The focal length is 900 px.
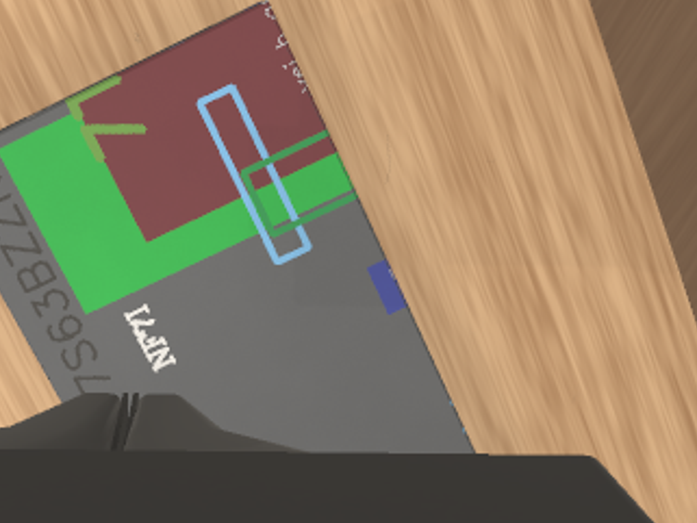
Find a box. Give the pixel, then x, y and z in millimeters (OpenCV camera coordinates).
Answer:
(205, 250), at (-39, -3, 241)

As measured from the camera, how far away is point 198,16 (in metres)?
0.262

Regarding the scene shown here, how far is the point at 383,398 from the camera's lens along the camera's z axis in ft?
0.857

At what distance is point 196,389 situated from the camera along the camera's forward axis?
9.91 inches

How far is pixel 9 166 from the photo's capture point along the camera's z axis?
0.744ft

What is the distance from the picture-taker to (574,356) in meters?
0.310

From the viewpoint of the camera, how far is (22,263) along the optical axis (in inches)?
9.22

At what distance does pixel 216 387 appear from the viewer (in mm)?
252
